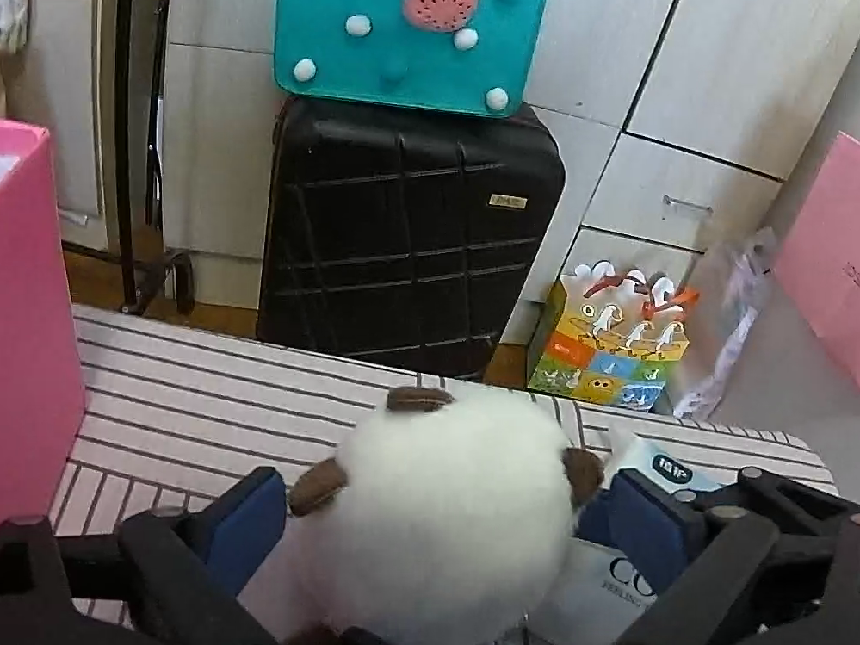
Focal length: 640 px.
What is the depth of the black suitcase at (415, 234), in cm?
80.5
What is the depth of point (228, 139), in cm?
91.5
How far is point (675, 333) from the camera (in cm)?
106.2
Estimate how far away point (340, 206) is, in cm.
74.6
